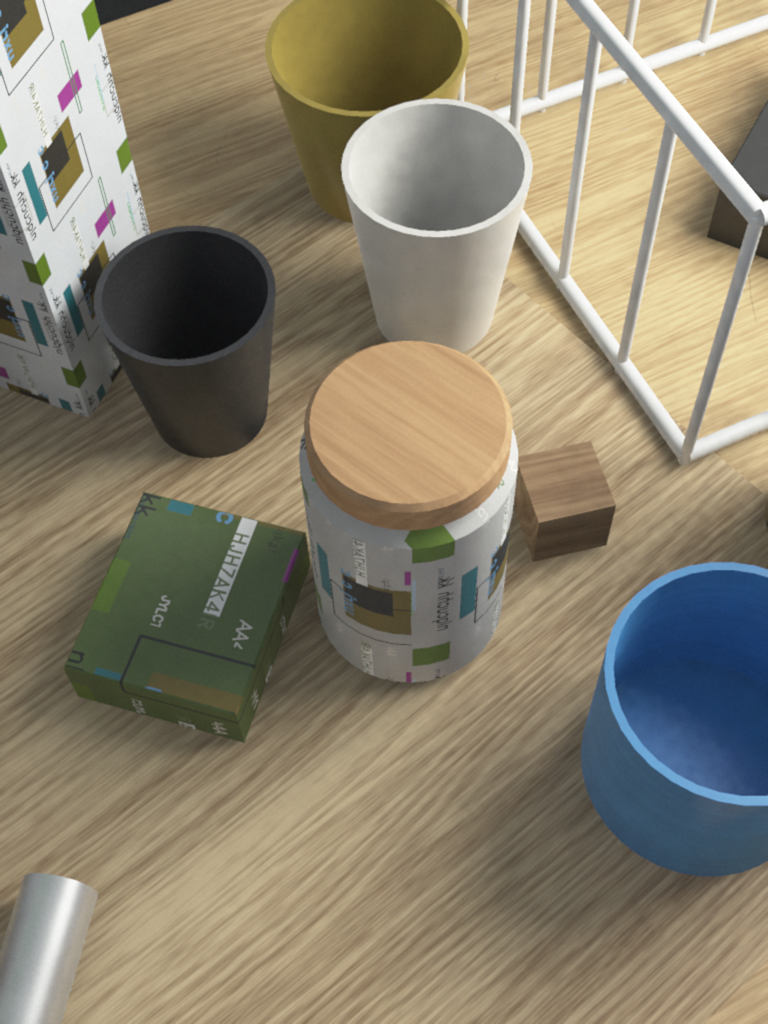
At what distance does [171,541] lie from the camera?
53.9cm

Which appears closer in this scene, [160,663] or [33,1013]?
[33,1013]

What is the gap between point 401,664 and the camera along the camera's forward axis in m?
0.516

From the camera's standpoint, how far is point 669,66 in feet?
2.348

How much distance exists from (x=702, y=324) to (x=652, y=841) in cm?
25.4

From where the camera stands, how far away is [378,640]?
1.648 ft

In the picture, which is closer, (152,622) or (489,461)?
(489,461)

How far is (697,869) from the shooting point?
0.488 m

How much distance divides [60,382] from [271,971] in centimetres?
26.2

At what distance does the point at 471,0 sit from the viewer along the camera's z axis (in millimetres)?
746

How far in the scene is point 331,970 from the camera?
0.480m

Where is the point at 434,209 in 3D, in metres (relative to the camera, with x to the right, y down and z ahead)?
(0.023, -0.136, 0.615)

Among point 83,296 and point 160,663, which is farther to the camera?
point 83,296

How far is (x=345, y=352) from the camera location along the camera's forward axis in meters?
0.621

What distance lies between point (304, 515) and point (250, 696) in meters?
0.093

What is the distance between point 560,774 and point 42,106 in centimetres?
30.9

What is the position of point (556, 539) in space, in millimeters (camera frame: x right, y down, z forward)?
(70, 11, 551)
